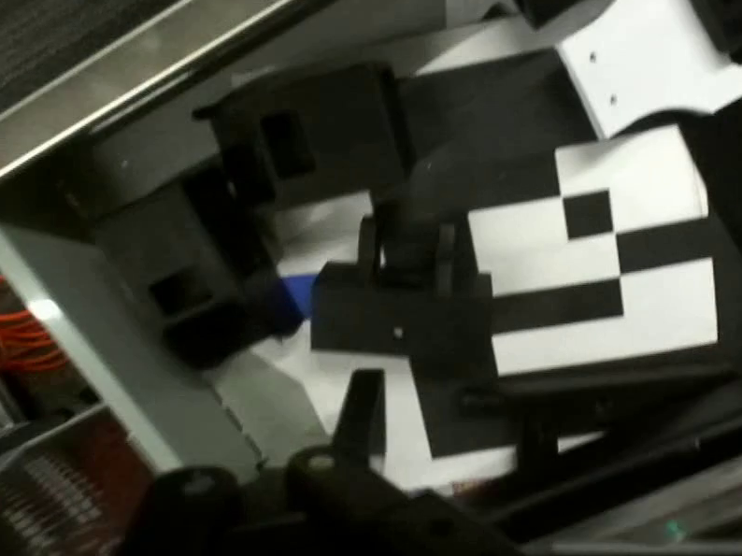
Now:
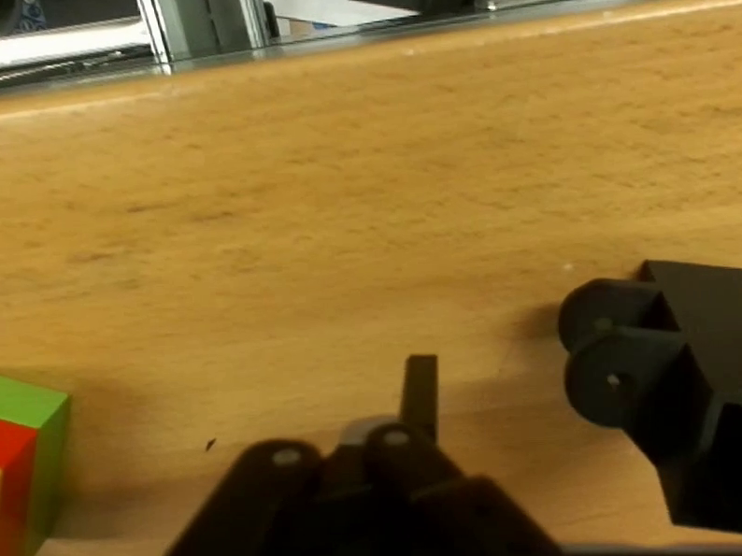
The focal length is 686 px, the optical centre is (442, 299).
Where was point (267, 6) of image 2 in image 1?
hidden
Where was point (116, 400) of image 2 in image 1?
out of view
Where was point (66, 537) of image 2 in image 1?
out of view
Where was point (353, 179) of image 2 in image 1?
out of view
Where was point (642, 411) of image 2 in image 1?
moved
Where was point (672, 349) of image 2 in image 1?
moved
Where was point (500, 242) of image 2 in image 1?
out of view
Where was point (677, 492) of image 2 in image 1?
moved
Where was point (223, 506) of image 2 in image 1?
on the gripper
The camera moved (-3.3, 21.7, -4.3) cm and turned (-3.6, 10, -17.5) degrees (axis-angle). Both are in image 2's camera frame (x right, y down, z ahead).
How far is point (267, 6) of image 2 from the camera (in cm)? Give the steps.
Same point in image 1: hidden, so can't triangulate
Estimated depth ≈ 38.0 cm
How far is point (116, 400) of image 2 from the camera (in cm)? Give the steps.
Same point in image 1: out of view, so can't triangulate
Estimated depth ≈ 22.1 cm
